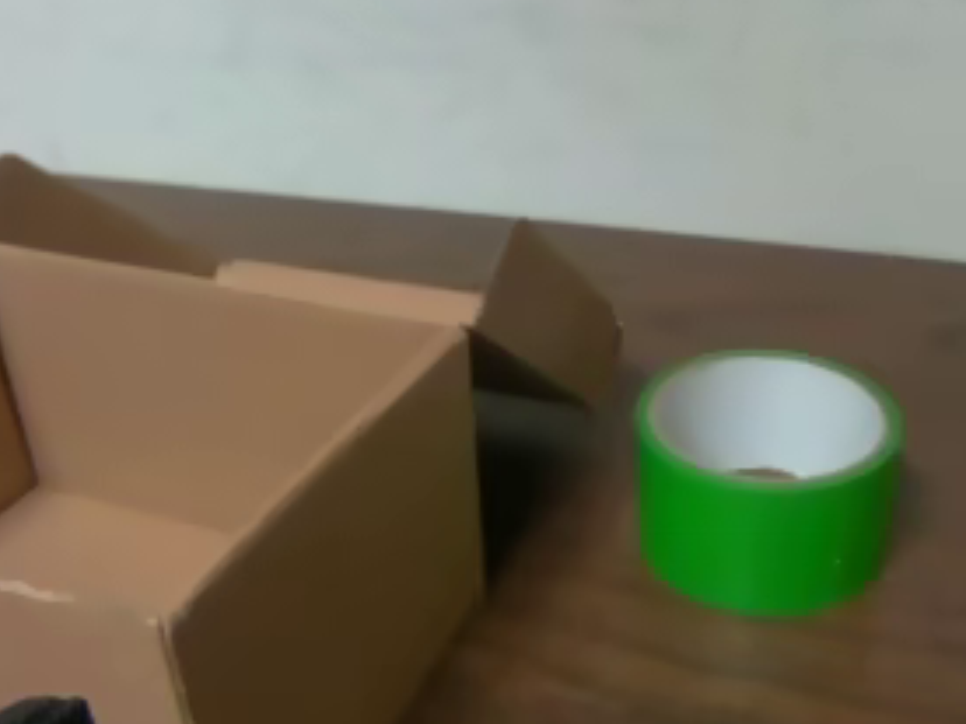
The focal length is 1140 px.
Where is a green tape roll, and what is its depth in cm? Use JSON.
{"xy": [768, 428], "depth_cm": 42.0}
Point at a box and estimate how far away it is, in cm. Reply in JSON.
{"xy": [85, 470], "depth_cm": 41.0}
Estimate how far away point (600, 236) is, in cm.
63.0
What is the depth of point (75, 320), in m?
0.375
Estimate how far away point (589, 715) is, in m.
0.326
